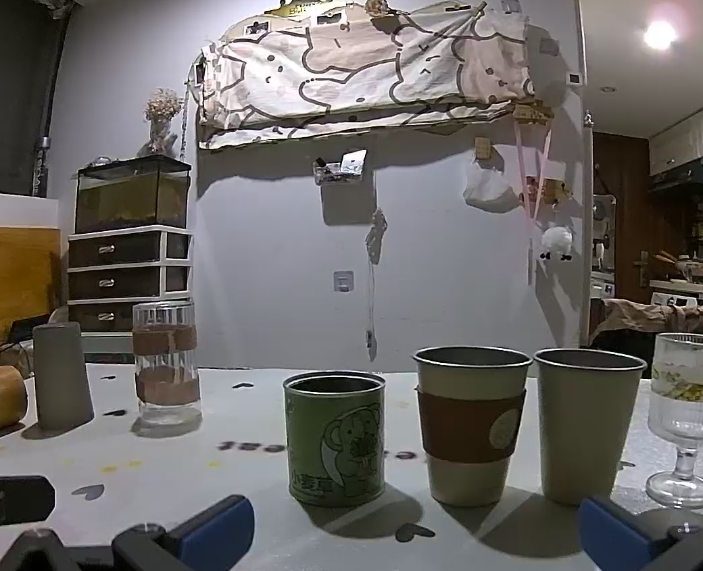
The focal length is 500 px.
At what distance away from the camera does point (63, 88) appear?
61.21 inches

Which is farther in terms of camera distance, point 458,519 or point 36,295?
point 36,295

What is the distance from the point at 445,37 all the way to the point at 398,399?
1.117 meters

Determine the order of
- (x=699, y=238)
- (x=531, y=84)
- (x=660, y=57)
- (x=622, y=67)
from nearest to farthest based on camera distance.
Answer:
(x=531, y=84) → (x=660, y=57) → (x=622, y=67) → (x=699, y=238)

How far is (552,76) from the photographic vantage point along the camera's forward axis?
1.263m

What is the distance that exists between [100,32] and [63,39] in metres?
0.200

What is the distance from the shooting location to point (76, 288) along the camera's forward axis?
4.243 feet

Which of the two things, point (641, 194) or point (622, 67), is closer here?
point (622, 67)

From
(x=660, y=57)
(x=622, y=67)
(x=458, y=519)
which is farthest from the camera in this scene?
(x=622, y=67)

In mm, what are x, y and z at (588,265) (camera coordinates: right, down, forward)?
(639, -70, 1268)

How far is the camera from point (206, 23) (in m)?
1.448

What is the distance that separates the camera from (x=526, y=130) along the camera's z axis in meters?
1.268

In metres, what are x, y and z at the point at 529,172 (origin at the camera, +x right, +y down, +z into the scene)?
(0.466, -0.317, 1.276)

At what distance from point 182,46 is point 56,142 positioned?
1.859ft

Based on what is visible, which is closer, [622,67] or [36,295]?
[36,295]

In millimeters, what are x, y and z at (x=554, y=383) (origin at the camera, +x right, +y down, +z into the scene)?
(133, 62, 306)

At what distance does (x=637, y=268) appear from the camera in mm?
3088

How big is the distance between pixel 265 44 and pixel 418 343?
100.5 centimetres

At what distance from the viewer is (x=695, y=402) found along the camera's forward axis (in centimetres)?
27.4

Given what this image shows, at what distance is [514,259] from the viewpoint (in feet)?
4.264

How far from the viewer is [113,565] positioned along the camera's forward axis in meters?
0.075

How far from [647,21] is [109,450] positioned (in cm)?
217.5

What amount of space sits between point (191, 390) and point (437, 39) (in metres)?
1.195
